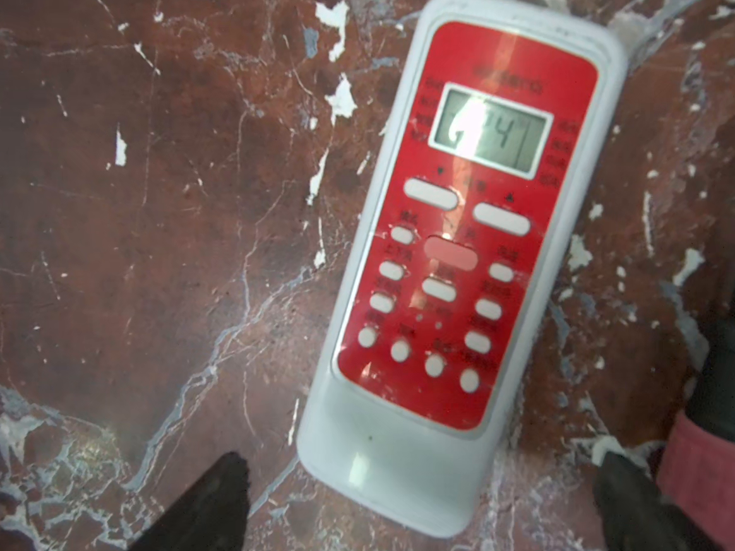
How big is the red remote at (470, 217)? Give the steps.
Physical span ~ 13.1 cm
Edges: (381, 511), (534, 7)
Span in the image = sqrt((534 - 381)**2 + (511 - 7)**2) = 527 px
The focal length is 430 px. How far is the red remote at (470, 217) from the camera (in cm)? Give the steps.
Distance = focal length * physical span / span in the image = 430 * 13.1 / 527 = 10.7 cm
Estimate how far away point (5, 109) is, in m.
0.16
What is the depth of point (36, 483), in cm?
16.5
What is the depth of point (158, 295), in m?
0.15
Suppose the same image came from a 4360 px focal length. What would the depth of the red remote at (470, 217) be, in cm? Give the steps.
Distance = focal length * physical span / span in the image = 4360 * 13.1 / 527 = 108.4 cm
